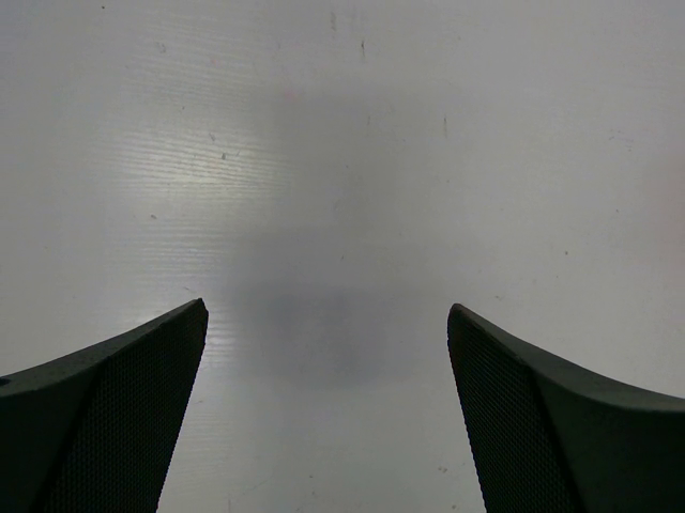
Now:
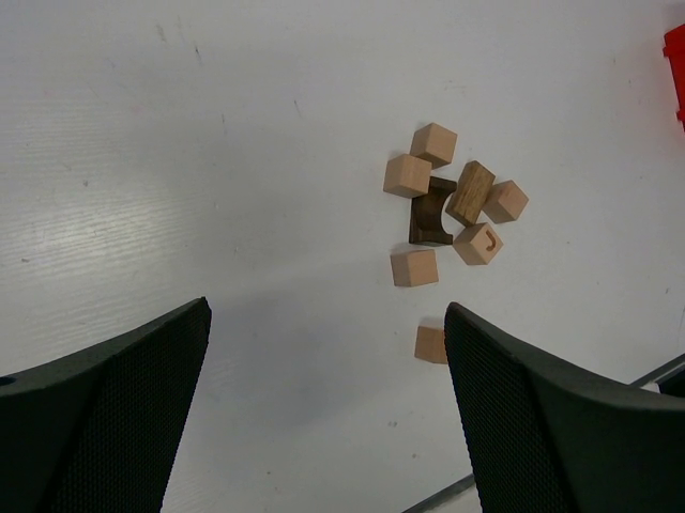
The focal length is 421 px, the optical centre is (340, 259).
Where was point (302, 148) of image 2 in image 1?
[438, 169]
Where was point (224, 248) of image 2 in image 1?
[332, 251]
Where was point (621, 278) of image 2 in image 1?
out of view
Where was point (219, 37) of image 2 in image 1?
[388, 36]
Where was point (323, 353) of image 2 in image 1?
[397, 380]
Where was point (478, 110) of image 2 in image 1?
[641, 170]
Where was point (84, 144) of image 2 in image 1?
[232, 118]
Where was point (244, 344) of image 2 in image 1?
[324, 349]
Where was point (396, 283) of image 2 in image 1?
hidden
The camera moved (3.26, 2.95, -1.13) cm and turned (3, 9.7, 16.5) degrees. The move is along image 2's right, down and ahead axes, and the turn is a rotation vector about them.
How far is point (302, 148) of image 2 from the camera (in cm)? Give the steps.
Same point in image 1: (438, 169)
Lens distortion: small
With the camera's turn undone = (438, 169) rotated by (-3, -9.7, -16.5) degrees = (340, 180)
Shift in x = 340 − 302 = 38 px
Pixels from centre = 340 − 340 = 0 px
Depth = (focal length × move right − pixels from centre × move ahead) / shift = (421 × 3.26 − 0 × (-1.13)) / 38 = (1372.46 − 0) / 38 = 1372.46 / 38 = 36.1 cm
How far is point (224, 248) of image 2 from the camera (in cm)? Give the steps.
Same point in image 1: (332, 251)
Lens distortion: small
With the camera's turn undone = (332, 251) rotated by (-3, -9.7, -16.5) degrees = (262, 286)
Shift in x = 262 − 224 = 38 px
Pixels from centre = 262 − 340 = -78 px
Depth = (focal length × move right − pixels from centre × move ahead) / shift = (421 × 3.26 − (-78) × (-1.13)) / 38 = (1372.46 − 88.14) / 38 = 1284.32 / 38 = 33.8 cm
